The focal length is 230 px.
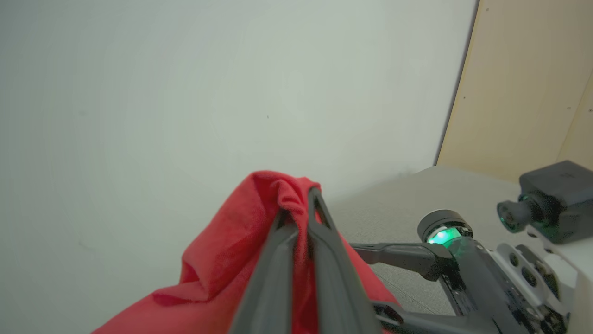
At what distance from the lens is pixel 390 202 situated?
707mm

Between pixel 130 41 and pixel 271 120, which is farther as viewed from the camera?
pixel 271 120

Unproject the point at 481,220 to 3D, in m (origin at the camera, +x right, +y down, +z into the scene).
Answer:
(0.511, 0.120, 0.610)

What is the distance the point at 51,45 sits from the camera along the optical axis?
30.5 centimetres

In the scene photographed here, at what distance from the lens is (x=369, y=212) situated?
0.654 metres

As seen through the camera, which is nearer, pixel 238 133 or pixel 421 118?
pixel 238 133

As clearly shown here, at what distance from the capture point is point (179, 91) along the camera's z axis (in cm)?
43.9

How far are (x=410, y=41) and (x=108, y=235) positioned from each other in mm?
1175

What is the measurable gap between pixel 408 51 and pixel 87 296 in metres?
1.268

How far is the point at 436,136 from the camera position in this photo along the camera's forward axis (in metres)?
1.467

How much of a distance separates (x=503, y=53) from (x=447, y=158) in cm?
61.4

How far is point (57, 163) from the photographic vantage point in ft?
1.138

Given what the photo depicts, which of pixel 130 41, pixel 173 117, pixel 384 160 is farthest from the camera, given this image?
pixel 384 160

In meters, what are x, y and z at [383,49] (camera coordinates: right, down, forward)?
(0.319, -0.467, 0.816)

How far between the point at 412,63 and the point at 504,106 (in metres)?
0.628

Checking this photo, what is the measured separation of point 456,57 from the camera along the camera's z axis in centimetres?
131.4

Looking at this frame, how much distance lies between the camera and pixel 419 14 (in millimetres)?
902

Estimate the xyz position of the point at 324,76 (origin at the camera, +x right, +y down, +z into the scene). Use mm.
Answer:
(83, -302, 676)

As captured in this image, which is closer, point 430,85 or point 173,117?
point 173,117

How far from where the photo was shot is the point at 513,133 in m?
1.137

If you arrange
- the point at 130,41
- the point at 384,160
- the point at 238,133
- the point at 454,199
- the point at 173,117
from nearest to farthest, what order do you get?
the point at 130,41, the point at 173,117, the point at 238,133, the point at 454,199, the point at 384,160

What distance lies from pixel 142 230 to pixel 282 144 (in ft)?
1.295

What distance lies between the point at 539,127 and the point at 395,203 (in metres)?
1.005
